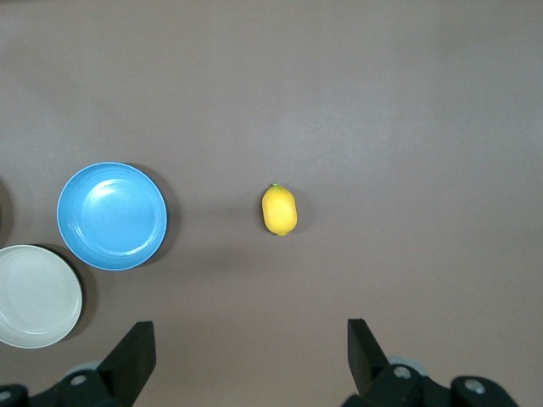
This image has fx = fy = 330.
Held up at the same distance, which would hide a smaller area of the wall behind it, the lemon or the blue plate near column 112, row 216?
=> the lemon
For a grab at the centre of this view, which way should the robot correct to get the blue plate near column 112, row 216, left or right?
=> left
Where would you grab the blue plate near column 112, row 216, its left or right side, to pull it out toward the nearest side edge of the image?
=> left
